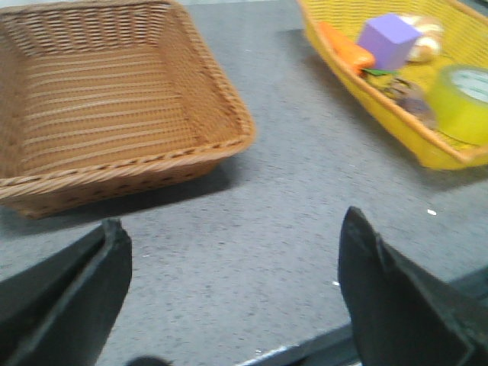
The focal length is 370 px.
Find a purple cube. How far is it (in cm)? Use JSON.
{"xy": [386, 36], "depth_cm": 50.6}
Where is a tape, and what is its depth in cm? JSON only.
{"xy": [458, 94], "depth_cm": 42.9}
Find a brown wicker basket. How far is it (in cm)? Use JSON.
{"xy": [119, 104], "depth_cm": 43.5}
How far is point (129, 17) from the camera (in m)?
0.518
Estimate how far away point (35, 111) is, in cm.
41.4
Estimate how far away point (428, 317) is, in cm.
7.1
